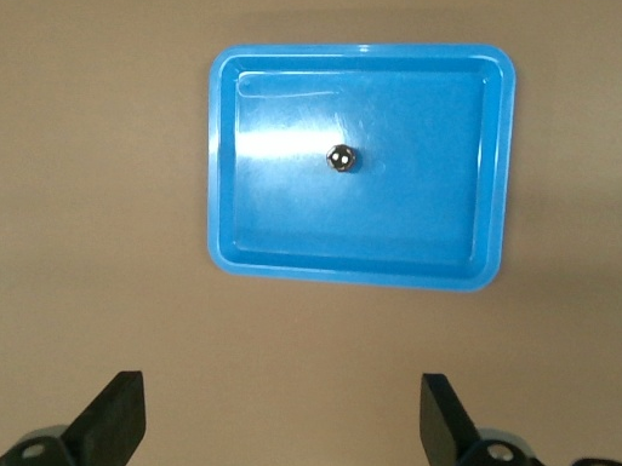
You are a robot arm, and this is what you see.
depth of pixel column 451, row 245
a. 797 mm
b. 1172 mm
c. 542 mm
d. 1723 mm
c.

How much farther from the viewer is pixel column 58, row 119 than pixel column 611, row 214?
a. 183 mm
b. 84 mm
b.

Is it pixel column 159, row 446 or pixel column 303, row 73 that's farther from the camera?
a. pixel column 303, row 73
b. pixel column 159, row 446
b.

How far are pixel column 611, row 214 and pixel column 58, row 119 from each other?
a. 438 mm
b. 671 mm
b.

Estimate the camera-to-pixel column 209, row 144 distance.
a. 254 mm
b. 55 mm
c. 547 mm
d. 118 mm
c.

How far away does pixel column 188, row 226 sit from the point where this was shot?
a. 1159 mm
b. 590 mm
b.

